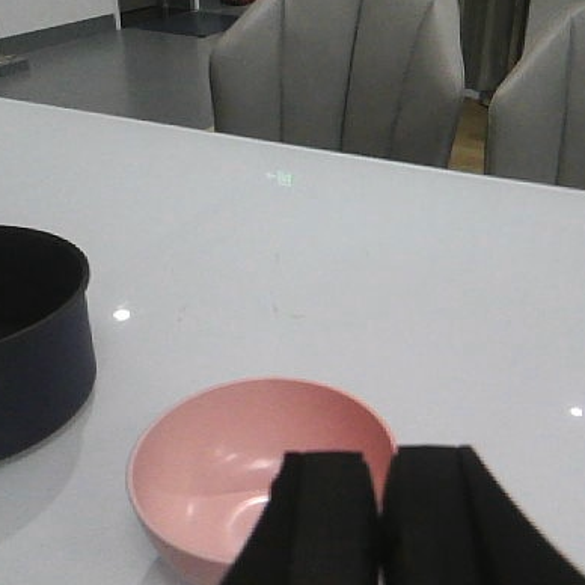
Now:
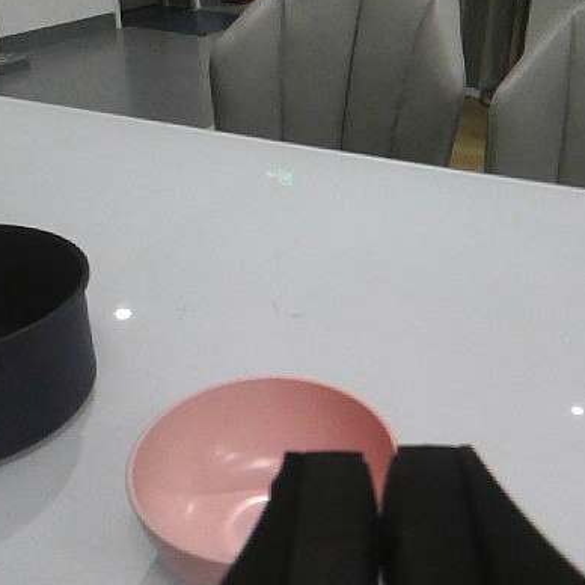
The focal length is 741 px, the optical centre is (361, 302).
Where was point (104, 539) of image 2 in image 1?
[104, 539]
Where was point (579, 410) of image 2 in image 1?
[578, 411]
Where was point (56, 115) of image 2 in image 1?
[56, 116]
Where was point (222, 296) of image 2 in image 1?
[222, 297]
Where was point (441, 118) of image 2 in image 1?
[440, 119]
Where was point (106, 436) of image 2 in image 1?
[106, 437]
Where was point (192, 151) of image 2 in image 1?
[191, 152]
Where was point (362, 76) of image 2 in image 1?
[362, 77]
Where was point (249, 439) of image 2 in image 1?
[249, 440]
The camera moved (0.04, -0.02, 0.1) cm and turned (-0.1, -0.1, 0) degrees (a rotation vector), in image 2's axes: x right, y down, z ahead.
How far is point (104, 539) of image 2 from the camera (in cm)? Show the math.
In image 1: (104, 539)
Lens distortion: small
With the camera's turn undone = (104, 539) rotated by (0.1, 0.1, 0) degrees = (106, 537)
Disparity in x = 106 - 104 = 2 px, too small to triangulate
Estimated depth ≈ 39.5 cm
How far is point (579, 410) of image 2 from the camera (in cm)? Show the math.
In image 1: (578, 411)
Lens distortion: small
With the camera's turn undone = (578, 411) rotated by (0.1, 0.1, 0) degrees = (579, 410)
Disparity in x = 579 - 579 = 0 px, too small to triangulate
Estimated depth ≈ 51.2 cm
